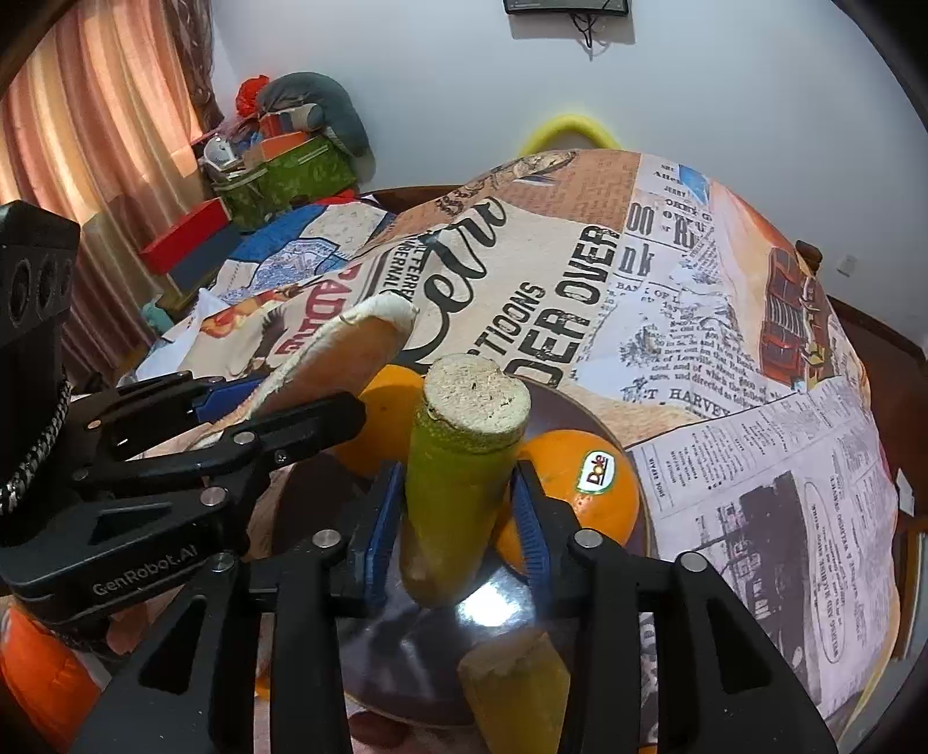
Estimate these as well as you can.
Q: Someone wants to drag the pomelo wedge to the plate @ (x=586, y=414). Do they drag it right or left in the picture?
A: right
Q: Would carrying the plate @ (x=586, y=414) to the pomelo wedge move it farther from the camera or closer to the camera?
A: closer
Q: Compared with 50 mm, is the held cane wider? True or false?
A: false
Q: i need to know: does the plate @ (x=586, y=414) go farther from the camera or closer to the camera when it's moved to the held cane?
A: closer
